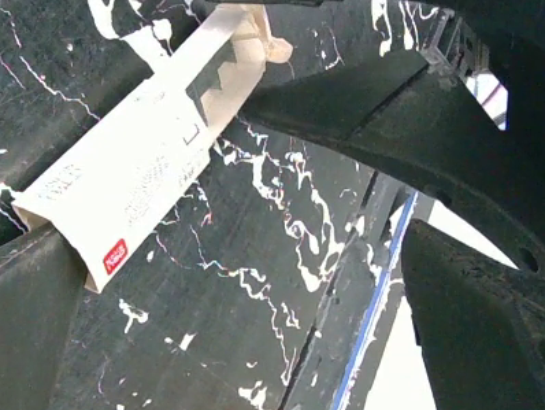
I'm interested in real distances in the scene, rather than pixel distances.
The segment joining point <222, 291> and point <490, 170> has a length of 11.2 cm.
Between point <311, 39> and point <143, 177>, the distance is 13.5 cm.
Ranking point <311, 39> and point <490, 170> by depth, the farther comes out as point <311, 39>.
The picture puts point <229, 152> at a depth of 20.6 cm.
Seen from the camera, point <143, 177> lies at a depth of 14.3 cm.
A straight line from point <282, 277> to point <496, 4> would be 17.5 cm long.
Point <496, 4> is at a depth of 10.6 cm.
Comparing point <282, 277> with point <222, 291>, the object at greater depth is point <282, 277>.
